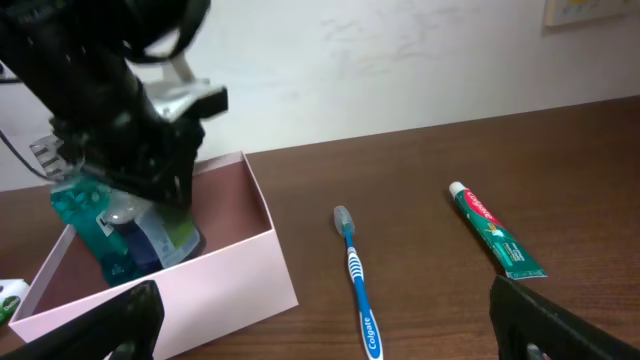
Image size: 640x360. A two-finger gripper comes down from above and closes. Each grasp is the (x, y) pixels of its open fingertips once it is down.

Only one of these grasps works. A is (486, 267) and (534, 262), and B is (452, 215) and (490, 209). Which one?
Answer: B

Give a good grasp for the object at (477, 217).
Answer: [[449, 228], [509, 218]]

